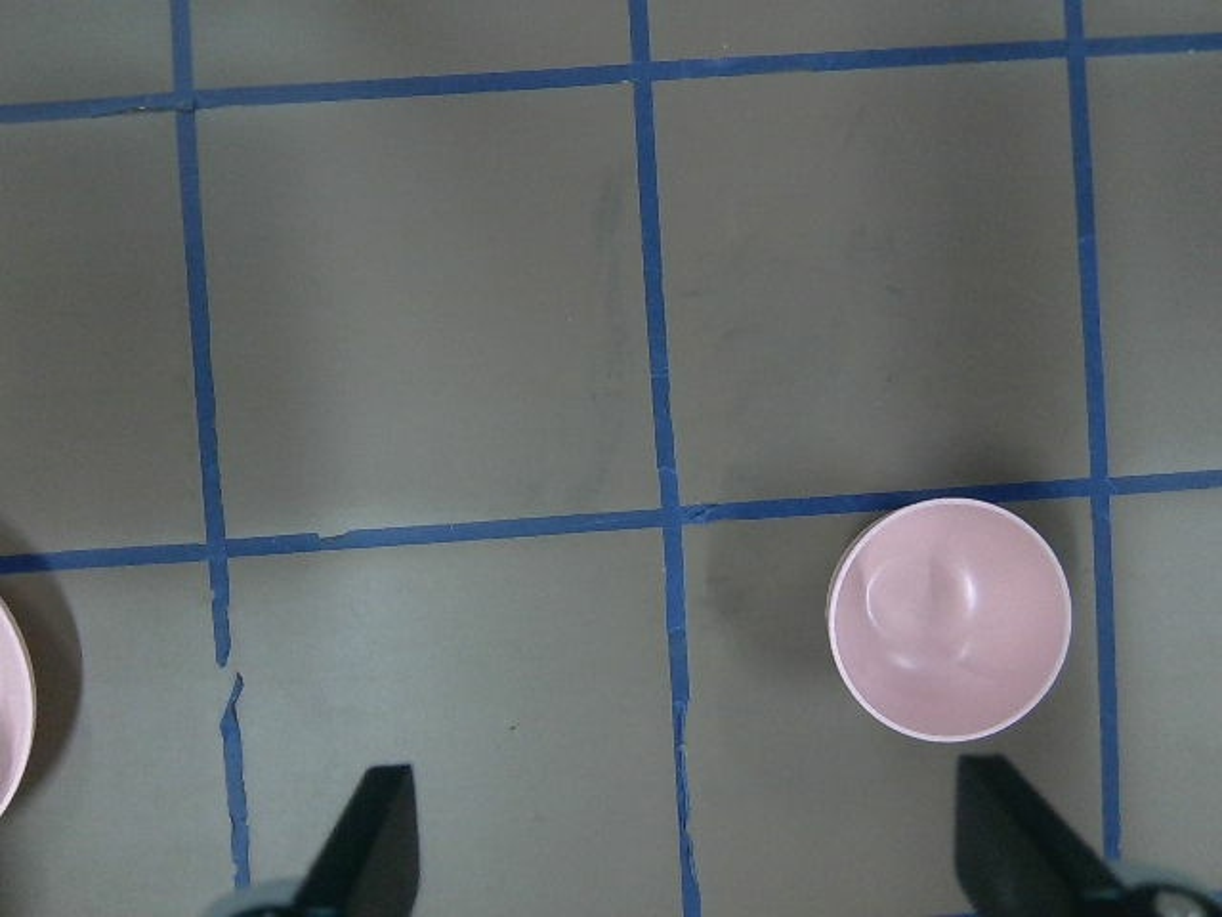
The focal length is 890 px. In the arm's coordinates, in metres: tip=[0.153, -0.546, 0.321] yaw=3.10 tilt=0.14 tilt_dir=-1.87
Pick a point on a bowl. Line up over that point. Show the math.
Bowl: pixel (948, 597)
Where the gripper would land: (624, 585)
Error right in the image ≈ 0.174 m
Error up in the image ≈ -0.010 m
Image right, in the arm's axes = (cos(yaw), sin(yaw)) = (cos(3.10), sin(3.10)) = (-0.999, 0.042)
Image up, in the arm's axes = (-sin(yaw), cos(yaw)) = (-0.042, -0.999)
Move = error right × image right + error up × image up = 0.174 × (-0.999, 0.042) + (-0.010) × (-0.042, -0.999) = (-0.173, 0.017) m
Target = tip + move = (0.153, -0.546) + (-0.173, 0.017) = (-0.020, -0.529) m
Length of the move = √((-0.173)² + 0.017²) = 0.174 m
Already lined up (within 0.02 m)? 0.174 ≥ 0.02, so no
